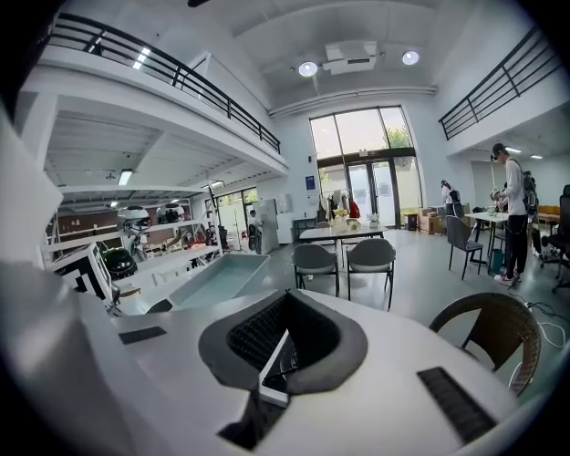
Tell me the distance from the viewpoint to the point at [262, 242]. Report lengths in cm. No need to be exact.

471

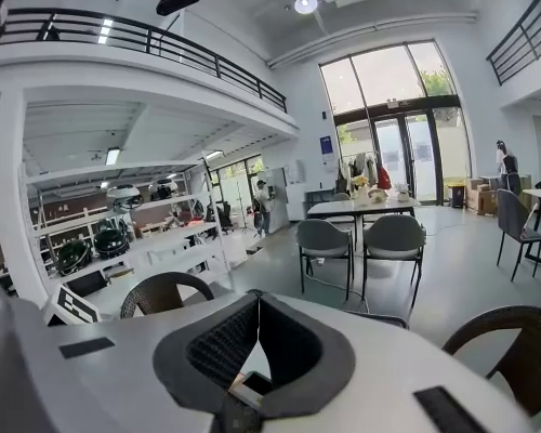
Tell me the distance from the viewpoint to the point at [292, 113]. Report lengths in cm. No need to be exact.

451

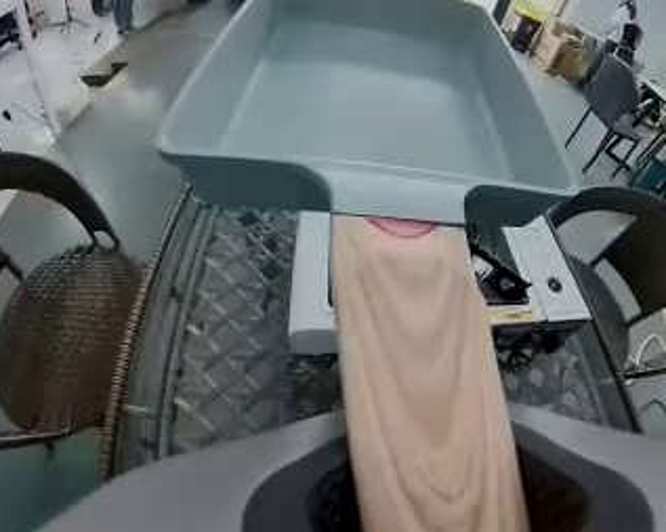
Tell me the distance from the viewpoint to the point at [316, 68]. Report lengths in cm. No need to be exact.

15

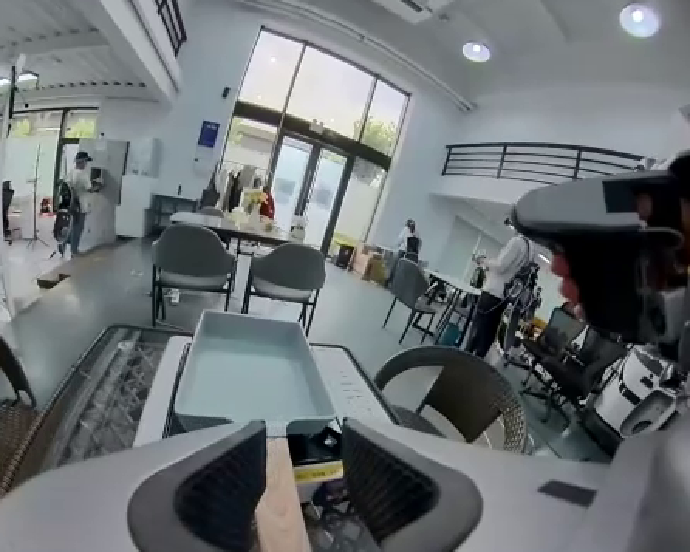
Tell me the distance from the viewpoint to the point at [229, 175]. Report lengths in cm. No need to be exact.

375

